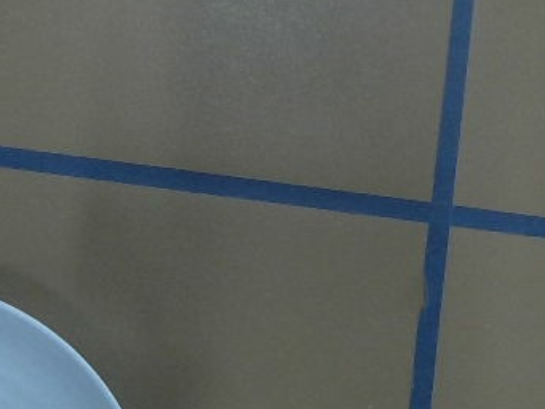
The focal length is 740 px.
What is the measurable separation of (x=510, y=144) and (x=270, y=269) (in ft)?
0.432

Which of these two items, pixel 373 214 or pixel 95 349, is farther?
pixel 373 214

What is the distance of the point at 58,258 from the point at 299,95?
0.456ft

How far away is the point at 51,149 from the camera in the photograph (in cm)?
34.6

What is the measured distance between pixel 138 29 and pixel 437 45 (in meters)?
0.146

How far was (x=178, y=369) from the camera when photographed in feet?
1.102

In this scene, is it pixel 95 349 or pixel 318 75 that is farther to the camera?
pixel 318 75

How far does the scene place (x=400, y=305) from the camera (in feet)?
1.149

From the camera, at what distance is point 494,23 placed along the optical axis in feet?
1.236

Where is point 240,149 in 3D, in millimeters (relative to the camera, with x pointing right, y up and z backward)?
(-15, 26, -355)

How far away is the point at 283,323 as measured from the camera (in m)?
0.344

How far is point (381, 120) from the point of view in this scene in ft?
1.193

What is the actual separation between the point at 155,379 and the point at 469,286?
0.506ft

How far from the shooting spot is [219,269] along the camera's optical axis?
34.5 cm

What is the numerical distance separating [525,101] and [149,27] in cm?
18.6

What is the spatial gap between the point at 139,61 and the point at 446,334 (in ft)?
0.642

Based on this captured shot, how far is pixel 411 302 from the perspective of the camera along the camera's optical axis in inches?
13.81

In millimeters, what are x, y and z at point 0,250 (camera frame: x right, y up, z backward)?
(-127, -21, -337)

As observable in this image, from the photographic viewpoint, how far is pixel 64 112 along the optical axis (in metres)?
0.350

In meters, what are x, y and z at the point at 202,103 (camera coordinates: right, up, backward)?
(-0.034, 0.049, -0.357)

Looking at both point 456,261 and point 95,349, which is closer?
point 95,349
